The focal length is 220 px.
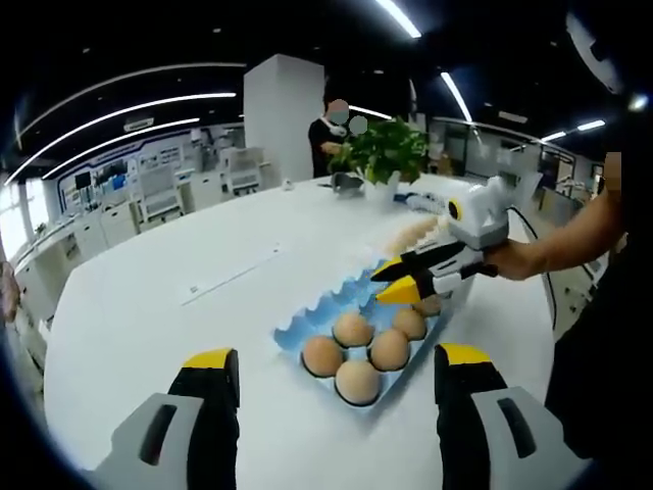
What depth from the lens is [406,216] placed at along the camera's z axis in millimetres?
644

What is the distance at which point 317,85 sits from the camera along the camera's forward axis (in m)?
2.785

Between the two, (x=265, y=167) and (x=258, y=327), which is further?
(x=265, y=167)

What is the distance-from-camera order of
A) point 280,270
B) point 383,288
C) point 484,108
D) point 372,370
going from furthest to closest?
point 484,108
point 280,270
point 383,288
point 372,370

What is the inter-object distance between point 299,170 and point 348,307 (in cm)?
302.8

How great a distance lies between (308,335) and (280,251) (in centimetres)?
25.4

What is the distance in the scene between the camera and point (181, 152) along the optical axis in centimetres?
462.3

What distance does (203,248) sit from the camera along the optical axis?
475 mm

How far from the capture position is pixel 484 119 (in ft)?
13.203

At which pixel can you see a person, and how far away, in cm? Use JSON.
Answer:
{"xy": [329, 130], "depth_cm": 134.8}

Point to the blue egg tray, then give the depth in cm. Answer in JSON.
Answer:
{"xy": [304, 319], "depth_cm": 24.9}

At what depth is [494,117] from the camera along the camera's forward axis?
3.646 meters

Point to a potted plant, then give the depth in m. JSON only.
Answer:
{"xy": [384, 151], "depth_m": 0.636}

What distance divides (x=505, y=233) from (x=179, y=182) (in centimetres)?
267.3

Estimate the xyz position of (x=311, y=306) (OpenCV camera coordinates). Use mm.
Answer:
(-31, 85, 307)

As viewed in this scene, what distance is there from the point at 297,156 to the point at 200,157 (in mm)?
1427

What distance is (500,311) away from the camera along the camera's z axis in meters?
0.265

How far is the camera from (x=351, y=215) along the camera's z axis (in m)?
0.651

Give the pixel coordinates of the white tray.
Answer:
(396, 252)

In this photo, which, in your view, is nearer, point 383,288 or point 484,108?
point 383,288

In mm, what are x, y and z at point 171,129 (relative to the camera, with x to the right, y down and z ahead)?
(-4496, -3325, 4089)
